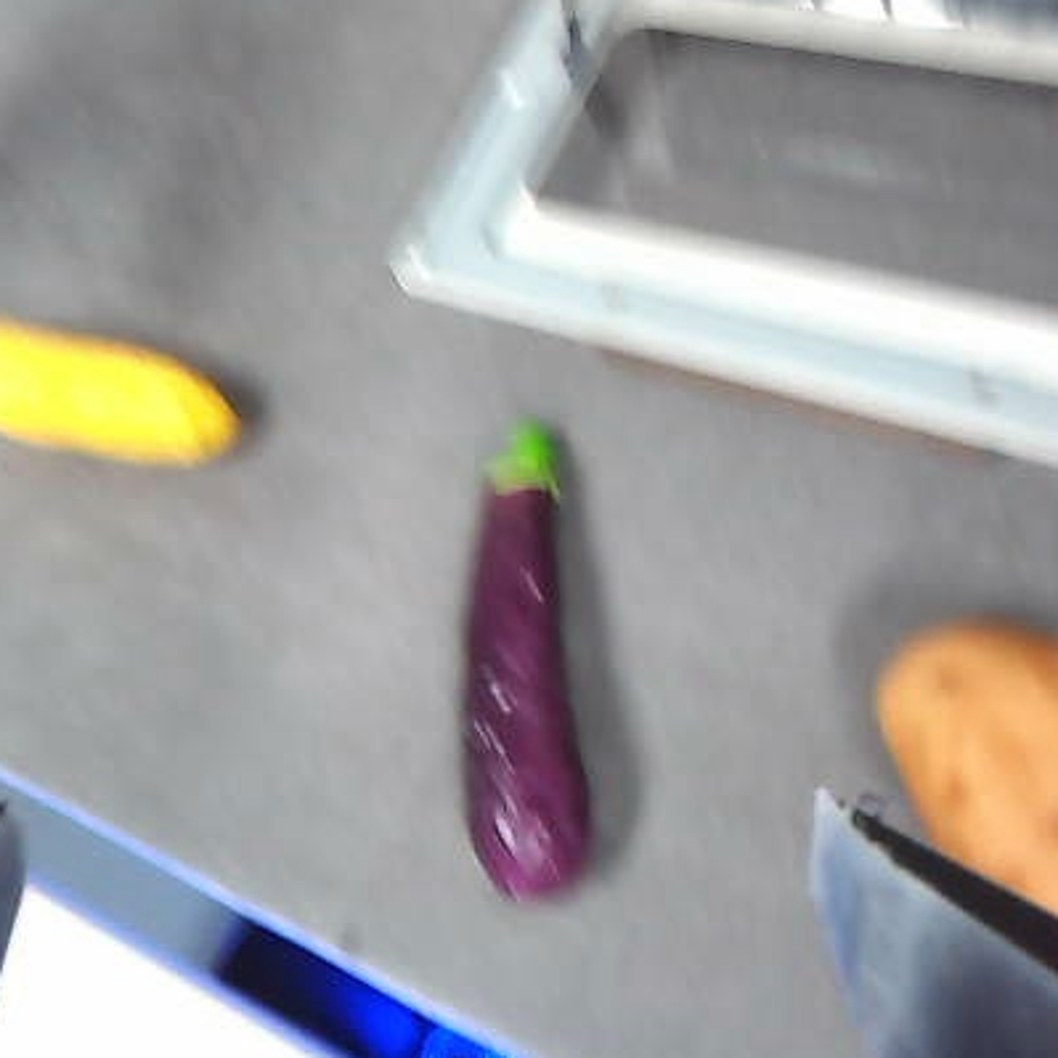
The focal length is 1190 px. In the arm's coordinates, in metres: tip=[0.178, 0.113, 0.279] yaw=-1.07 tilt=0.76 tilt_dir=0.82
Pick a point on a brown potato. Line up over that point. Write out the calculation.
Brown potato: pixel (1027, 772)
Spot straight below the gripper: (666, 962)
Offset right in the picture ≈ 0.101 m
Offset up in the picture ≈ 0.044 m
Picture right, in the arm's axes = (cos(yaw), sin(yaw)) = (cos(-1.07), sin(-1.07)) = (0.480, -0.877)
Picture up, in the arm's axes = (-sin(yaw), cos(yaw)) = (0.877, 0.480)
Move = offset right × picture right + offset up × picture up = 0.101 × (0.480, -0.877) + 0.044 × (0.877, 0.480) = (0.087, -0.067) m
Goal = tip + move = (0.178, 0.113) + (0.087, -0.067) = (0.265, 0.046) m
Length of the move = √(0.087² + (-0.067)²) = 0.110 m
Lined up to begin with (within 0.02 m)? 0.110 ≥ 0.02, so no
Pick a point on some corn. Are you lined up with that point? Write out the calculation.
Corn: pixel (86, 396)
Spot straight below the gripper: (666, 962)
Offset right in the picture ≈ -0.206 m
Offset up in the picture ≈ 0.209 m
Picture right, in the arm's axes = (cos(yaw), sin(yaw)) = (cos(-1.07), sin(-1.07)) = (0.480, -0.877)
Picture up, in the arm's axes = (-sin(yaw), cos(yaw)) = (0.877, 0.480)
Move = offset right × picture right + offset up × picture up = -0.206 × (0.480, -0.877) + 0.209 × (0.877, 0.480) = (0.084, 0.281) m
Goal = tip + move = (0.178, 0.113) + (0.084, 0.281) = (0.262, 0.394) m
Length of the move = √(0.084² + 0.281²) = 0.293 m
Lined up (within 0.02 m)? 0.293 ≥ 0.02, so no
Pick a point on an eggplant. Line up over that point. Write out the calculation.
Eggplant: pixel (523, 669)
Spot straight below the gripper: (666, 962)
Offset right in the picture ≈ -0.036 m
Offset up in the picture ≈ 0.088 m
Picture right, in the arm's axes = (cos(yaw), sin(yaw)) = (cos(-1.07), sin(-1.07)) = (0.480, -0.877)
Picture up, in the arm's axes = (-sin(yaw), cos(yaw)) = (0.877, 0.480)
Move = offset right × picture right + offset up × picture up = -0.036 × (0.480, -0.877) + 0.088 × (0.877, 0.480) = (0.060, 0.074) m
Goal = tip + move = (0.178, 0.113) + (0.060, 0.074) = (0.238, 0.187) m
Length of the move = √(0.060² + 0.074²) = 0.095 m
Lined up to begin with (within 0.02 m)? 0.095 ≥ 0.02, so no
